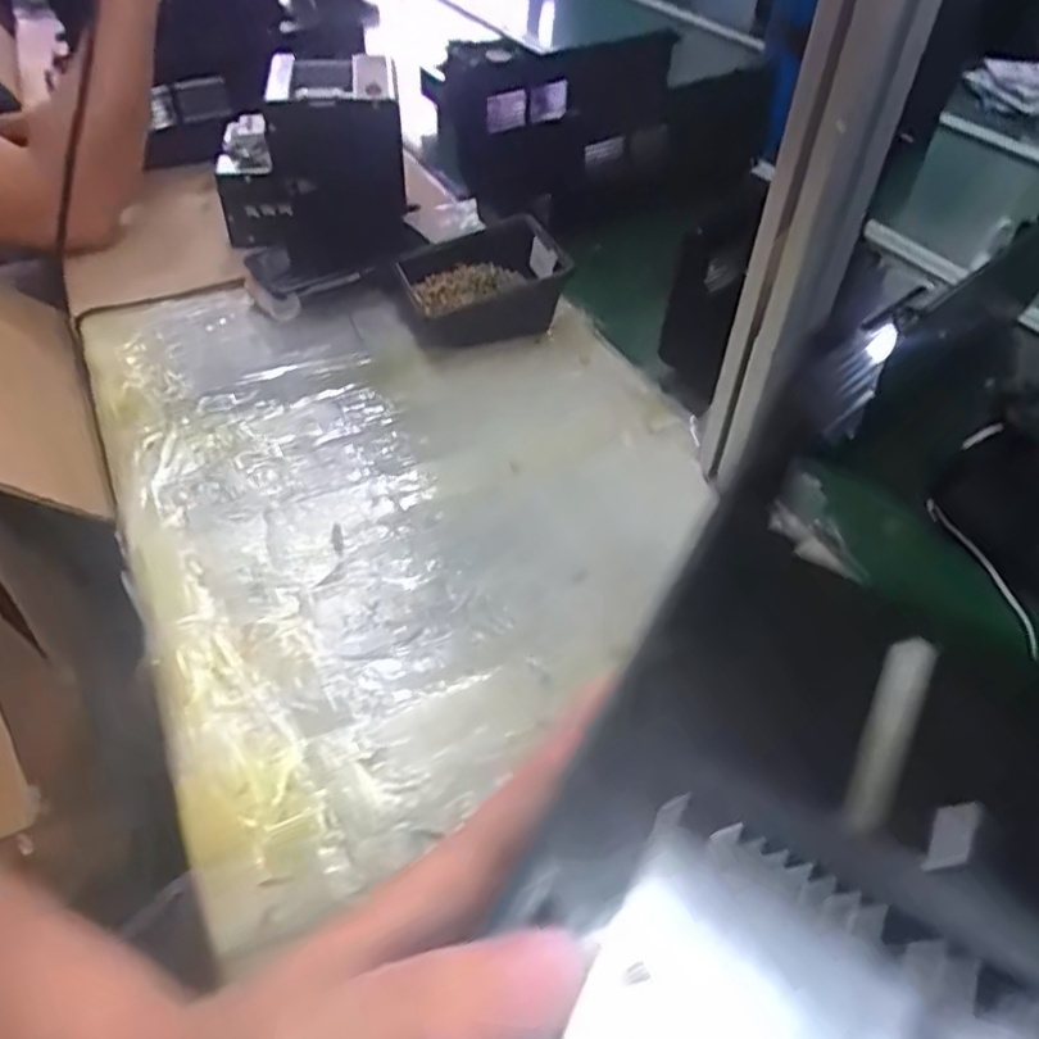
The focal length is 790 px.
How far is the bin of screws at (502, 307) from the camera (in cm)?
71.8
